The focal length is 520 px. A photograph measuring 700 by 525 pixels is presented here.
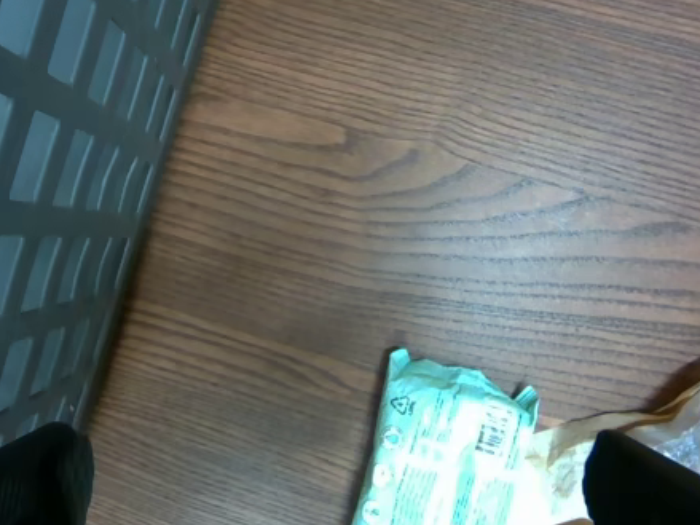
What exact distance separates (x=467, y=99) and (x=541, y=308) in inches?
4.66

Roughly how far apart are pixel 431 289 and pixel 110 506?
0.220m

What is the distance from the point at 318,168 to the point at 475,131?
0.284ft

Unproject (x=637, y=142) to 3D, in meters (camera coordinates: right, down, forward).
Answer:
(0.151, -0.063, 0.278)

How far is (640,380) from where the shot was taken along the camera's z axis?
27.8cm

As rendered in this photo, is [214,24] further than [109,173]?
Yes

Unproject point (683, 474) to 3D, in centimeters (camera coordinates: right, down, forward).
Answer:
(4.8, 3.1, 7.5)

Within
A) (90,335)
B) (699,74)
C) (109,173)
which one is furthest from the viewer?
(699,74)

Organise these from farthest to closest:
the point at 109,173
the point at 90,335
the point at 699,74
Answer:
the point at 699,74, the point at 90,335, the point at 109,173

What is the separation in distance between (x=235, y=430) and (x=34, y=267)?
0.480 feet

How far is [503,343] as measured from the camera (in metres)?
0.280

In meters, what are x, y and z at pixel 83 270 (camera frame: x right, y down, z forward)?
(-0.118, 0.004, 0.224)

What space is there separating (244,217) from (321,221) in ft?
0.139

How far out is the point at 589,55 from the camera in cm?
27.8

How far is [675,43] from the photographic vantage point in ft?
0.909

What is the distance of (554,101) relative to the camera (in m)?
0.279

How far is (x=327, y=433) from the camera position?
284 millimetres

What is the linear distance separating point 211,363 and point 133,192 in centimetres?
10.1

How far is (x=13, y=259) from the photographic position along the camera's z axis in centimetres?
16.9

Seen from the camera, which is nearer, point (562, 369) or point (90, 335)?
point (90, 335)

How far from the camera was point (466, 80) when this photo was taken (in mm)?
280

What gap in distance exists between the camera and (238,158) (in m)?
0.284

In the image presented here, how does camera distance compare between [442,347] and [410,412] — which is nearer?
[410,412]
